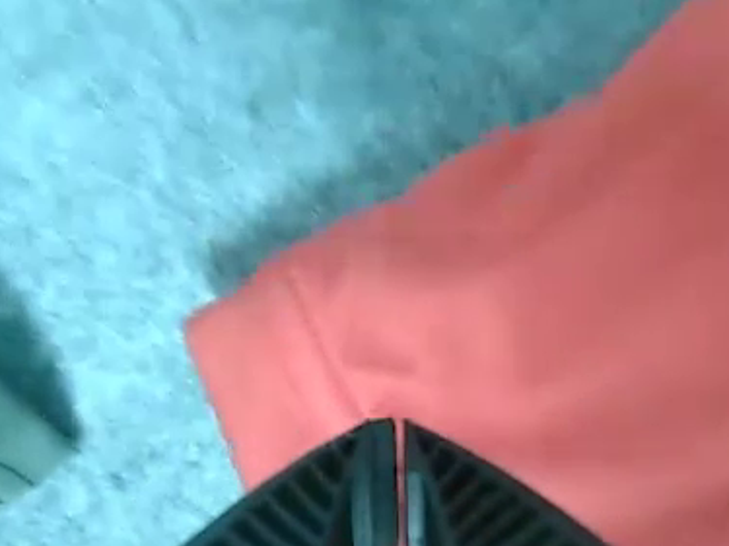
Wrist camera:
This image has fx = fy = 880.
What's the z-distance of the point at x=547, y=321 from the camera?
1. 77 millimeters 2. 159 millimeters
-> 2.
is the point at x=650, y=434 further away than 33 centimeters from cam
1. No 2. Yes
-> 1.
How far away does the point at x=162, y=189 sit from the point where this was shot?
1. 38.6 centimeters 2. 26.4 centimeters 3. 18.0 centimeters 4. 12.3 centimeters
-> 3.
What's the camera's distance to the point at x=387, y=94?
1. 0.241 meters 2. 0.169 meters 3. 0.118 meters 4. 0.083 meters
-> 2.
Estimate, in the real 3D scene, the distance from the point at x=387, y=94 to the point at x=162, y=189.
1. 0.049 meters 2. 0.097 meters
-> 1.
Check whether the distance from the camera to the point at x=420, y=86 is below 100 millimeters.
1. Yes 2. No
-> 2.
